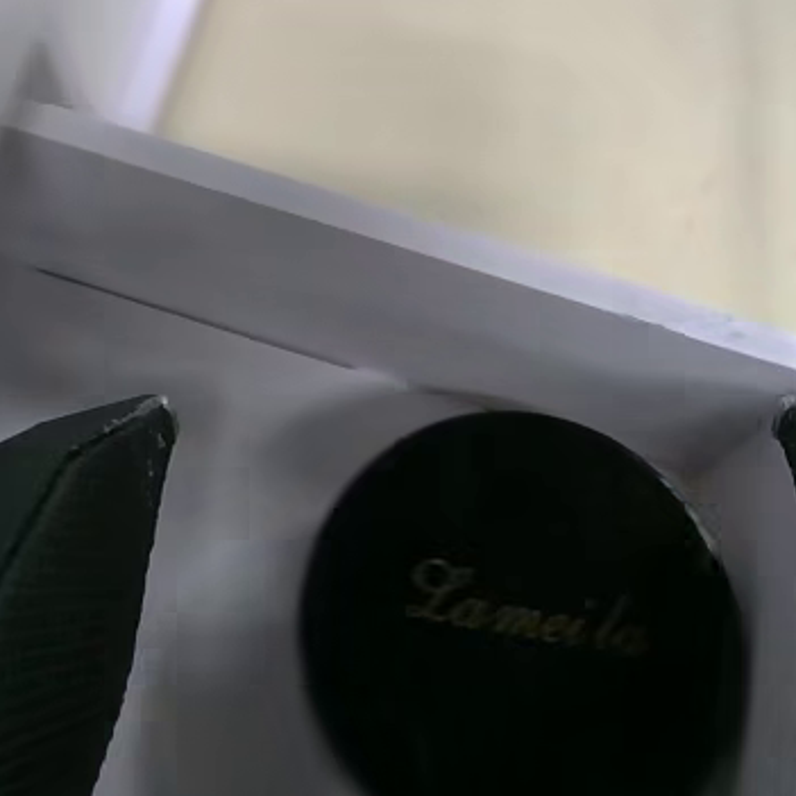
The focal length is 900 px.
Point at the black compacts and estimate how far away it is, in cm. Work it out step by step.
Location: (520, 665)
Edges: (333, 750), (702, 537)
Span in pixels = √((702 - 333)² + (750 - 537)²) = 426 px
True span ≈ 4.4 cm
Distance from the camera = focal length × true span / span in pixels = 900 × 4.4 / 426 = 9.3 cm
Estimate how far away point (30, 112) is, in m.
0.112
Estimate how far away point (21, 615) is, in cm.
5.9
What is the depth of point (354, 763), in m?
0.091
